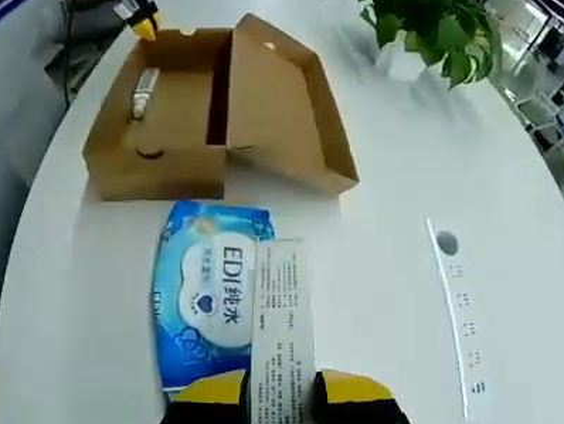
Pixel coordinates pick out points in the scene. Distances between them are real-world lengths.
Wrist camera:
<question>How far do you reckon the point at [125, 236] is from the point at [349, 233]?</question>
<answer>about 0.266 metres</answer>
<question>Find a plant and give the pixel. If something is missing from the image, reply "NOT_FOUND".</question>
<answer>[430, 13]</answer>
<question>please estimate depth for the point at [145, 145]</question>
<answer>about 0.375 metres</answer>
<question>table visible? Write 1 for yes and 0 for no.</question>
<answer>1</answer>
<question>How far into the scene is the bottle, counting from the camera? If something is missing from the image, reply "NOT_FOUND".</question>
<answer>about 0.392 metres</answer>
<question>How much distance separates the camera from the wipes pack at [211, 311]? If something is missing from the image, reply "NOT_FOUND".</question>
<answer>about 0.241 metres</answer>
